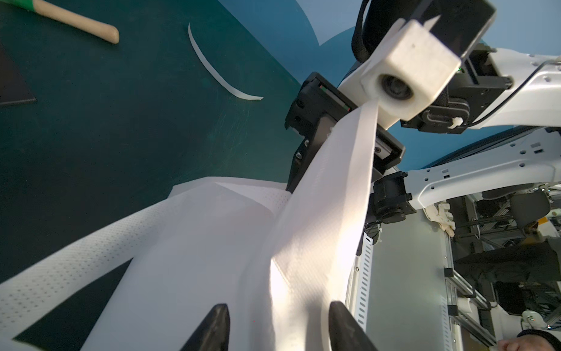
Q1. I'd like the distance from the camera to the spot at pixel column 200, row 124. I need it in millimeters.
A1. 363 millimeters.

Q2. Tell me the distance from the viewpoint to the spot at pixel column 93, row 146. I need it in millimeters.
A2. 266 millimeters.

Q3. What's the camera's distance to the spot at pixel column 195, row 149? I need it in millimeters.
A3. 342 millimeters.

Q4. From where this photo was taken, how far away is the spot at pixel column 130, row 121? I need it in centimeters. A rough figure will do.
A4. 30 centimeters.

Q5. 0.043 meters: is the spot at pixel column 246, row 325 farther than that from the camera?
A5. Yes.

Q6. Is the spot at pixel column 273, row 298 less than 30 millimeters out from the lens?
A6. No.

